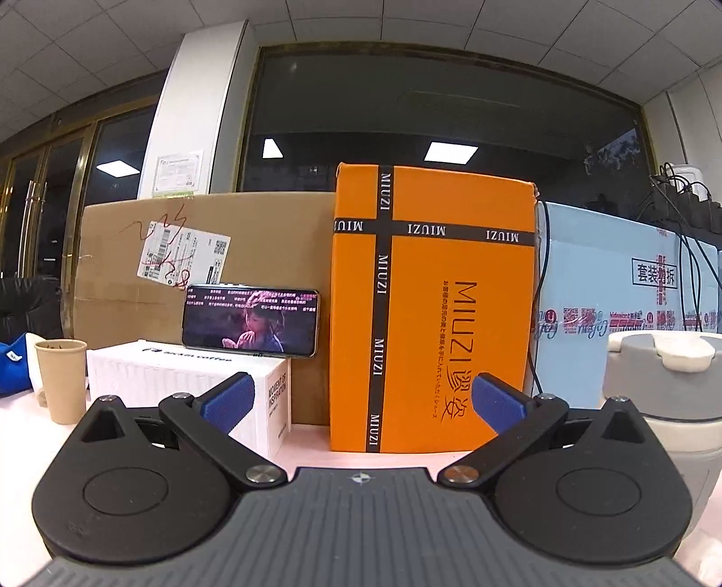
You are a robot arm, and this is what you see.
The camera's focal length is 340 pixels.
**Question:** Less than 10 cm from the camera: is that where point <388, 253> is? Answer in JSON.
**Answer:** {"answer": false}

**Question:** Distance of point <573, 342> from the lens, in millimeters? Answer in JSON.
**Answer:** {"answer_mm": 342}

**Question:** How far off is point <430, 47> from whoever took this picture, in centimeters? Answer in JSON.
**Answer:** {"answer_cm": 193.5}

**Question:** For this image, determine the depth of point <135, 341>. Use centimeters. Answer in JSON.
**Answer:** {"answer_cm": 37.4}

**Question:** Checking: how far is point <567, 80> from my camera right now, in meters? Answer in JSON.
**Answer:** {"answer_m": 1.949}

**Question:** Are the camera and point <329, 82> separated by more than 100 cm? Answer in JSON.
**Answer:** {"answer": true}

